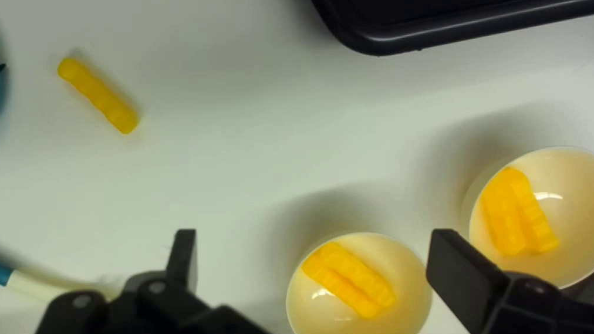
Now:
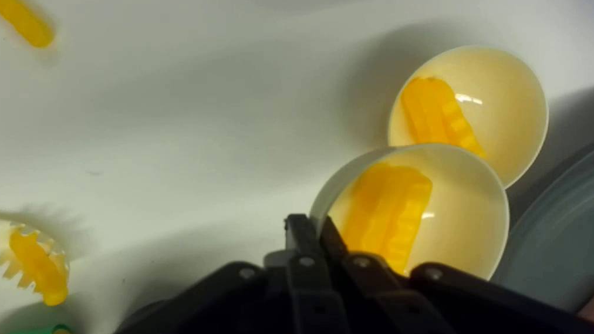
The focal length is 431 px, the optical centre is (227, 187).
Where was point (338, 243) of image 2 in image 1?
on the gripper
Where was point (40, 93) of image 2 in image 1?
[124, 175]
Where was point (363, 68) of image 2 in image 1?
[440, 156]
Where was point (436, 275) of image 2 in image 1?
on the gripper
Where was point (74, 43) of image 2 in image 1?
[159, 129]
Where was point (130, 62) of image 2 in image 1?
[211, 147]
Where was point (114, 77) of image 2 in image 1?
[195, 161]
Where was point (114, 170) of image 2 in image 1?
hidden
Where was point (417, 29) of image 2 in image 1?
[495, 121]
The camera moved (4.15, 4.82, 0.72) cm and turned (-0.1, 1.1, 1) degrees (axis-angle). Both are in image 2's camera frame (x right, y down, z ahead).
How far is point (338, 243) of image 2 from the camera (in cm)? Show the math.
In image 1: it moves with the camera, so can't triangulate
Estimated depth ≈ 14.3 cm
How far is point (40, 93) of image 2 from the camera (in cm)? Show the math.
In image 1: (124, 175)
Lens distortion: small
Without the rotation = (124, 175) rotated by (0.1, -1.1, -1) degrees = (115, 176)
Shift in y = 176 - 93 = 83 px
Pixels from centre = 176 - 187 = -11 px
Depth = (focal length · move down - pixels from centre · move ahead) / shift = (431 · 4.82 - (-11) · 0.72) / 83 = (2077.42 - (-7.92)) / 83 = 2085.34 / 83 = 25.1 cm
